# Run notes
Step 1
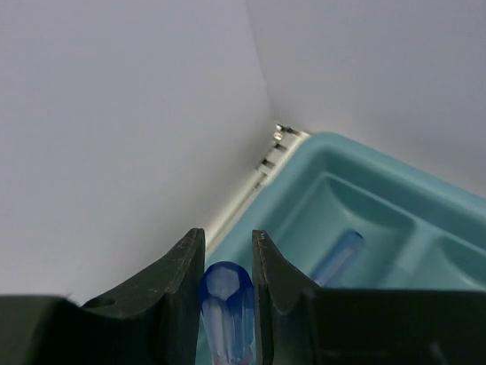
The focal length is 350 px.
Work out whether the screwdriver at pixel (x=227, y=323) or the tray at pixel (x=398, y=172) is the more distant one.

The tray.

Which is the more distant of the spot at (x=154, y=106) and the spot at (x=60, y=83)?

The spot at (x=154, y=106).

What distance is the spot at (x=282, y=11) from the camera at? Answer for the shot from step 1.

32.0 centimetres.

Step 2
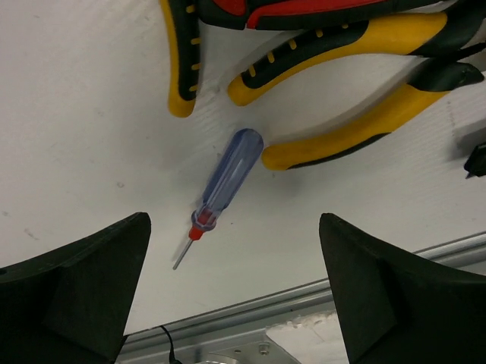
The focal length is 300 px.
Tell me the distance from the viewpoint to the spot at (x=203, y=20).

10.7 centimetres.

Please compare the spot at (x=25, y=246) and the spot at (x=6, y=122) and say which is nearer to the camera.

The spot at (x=6, y=122).

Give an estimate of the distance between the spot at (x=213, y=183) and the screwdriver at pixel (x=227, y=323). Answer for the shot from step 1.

31.3 centimetres.

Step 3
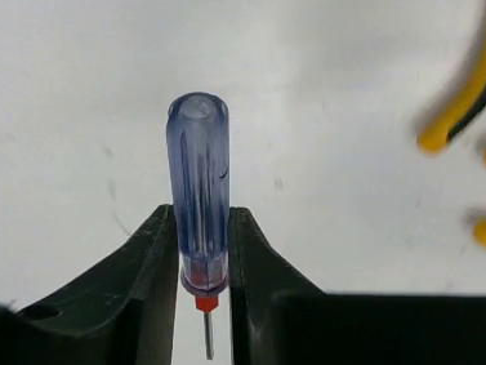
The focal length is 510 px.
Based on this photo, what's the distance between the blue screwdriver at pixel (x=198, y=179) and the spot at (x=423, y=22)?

11.9 centimetres.

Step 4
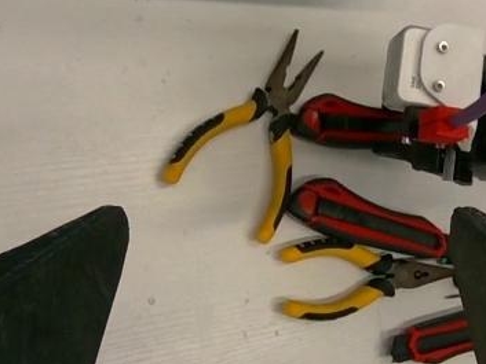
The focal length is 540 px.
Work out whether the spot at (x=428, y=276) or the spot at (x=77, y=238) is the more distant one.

The spot at (x=428, y=276).

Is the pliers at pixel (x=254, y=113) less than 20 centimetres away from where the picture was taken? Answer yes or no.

No.

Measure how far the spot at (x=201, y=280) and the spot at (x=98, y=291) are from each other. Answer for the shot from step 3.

6.8 centimetres.

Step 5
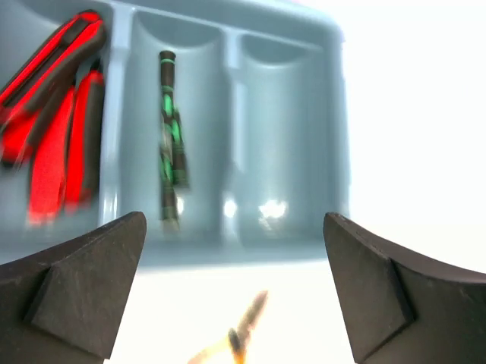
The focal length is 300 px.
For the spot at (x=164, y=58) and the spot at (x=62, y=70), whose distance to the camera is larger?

The spot at (x=164, y=58).

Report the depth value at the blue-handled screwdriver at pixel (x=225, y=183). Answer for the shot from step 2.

15.7 centimetres.

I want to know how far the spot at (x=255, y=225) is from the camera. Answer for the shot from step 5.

36.5 centimetres.

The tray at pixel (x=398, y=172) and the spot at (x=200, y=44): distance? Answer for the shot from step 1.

21.0 centimetres.

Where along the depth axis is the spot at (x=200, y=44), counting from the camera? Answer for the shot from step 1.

31.7 centimetres.

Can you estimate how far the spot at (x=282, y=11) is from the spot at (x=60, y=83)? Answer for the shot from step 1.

20.0 centimetres.

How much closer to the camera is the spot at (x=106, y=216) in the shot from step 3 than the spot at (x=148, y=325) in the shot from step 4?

6.0 centimetres.

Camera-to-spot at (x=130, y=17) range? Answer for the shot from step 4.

36.1 centimetres.

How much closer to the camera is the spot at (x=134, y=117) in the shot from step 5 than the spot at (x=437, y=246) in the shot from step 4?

11.1 centimetres.

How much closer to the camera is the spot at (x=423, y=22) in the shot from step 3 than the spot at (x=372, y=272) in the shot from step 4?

21.3 centimetres.

